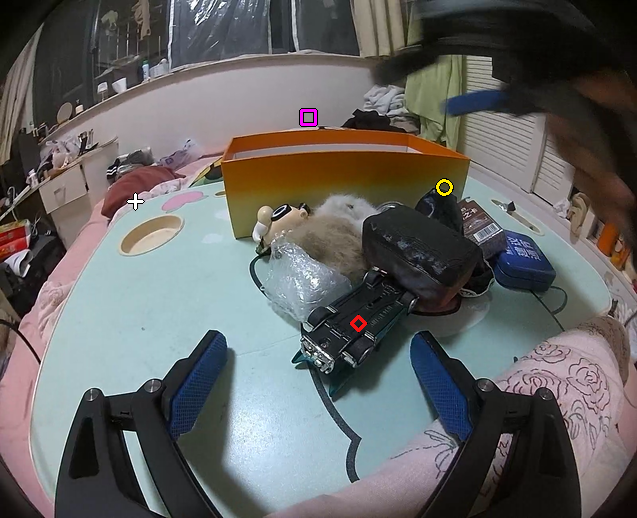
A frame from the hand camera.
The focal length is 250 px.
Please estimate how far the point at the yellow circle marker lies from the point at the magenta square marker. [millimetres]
1329mm

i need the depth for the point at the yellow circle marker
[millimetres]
194mm

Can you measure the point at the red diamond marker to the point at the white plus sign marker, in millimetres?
641mm

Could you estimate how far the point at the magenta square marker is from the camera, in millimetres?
1245mm

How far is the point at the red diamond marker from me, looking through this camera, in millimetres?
100mm

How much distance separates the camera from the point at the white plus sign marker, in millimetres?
484mm

